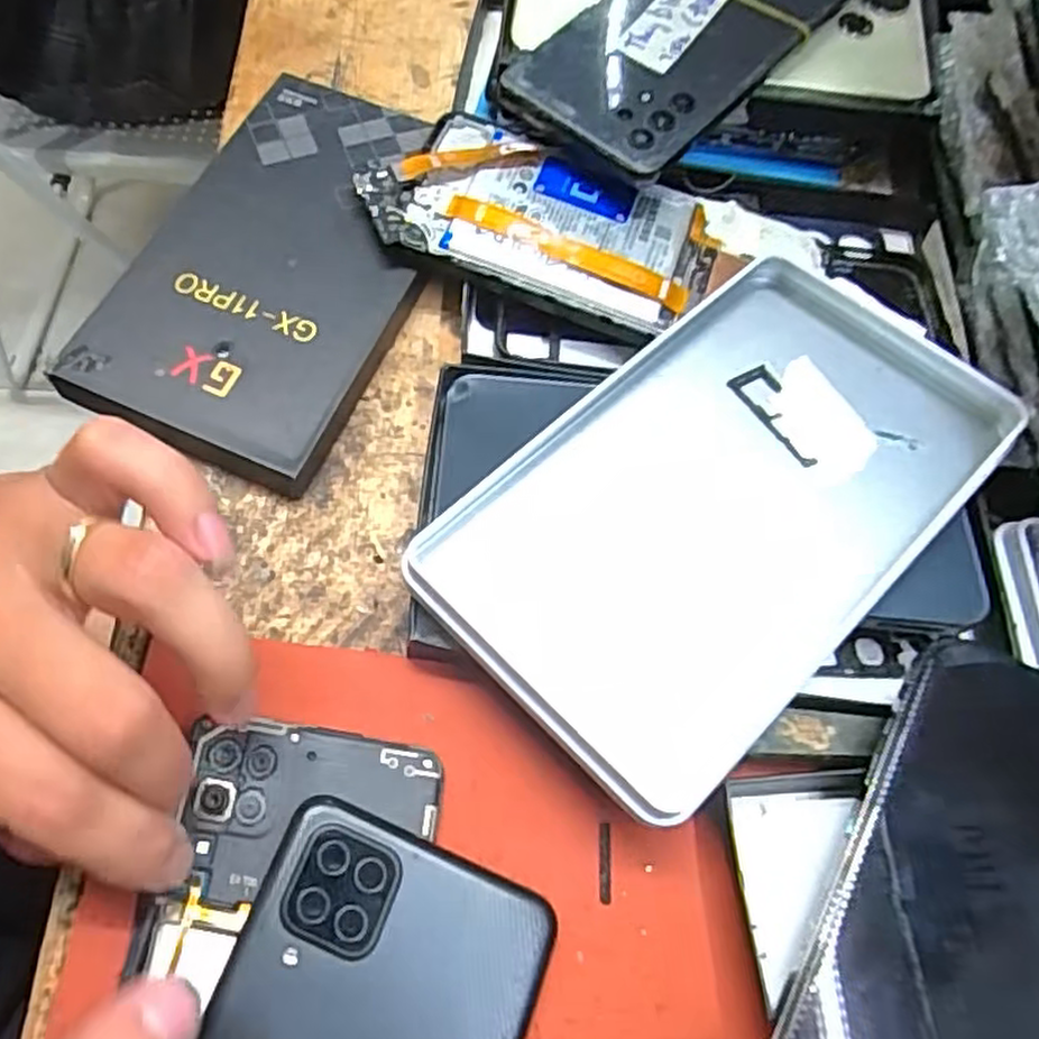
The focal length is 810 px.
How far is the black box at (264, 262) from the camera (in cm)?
30.4
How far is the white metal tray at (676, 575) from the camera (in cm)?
25.1
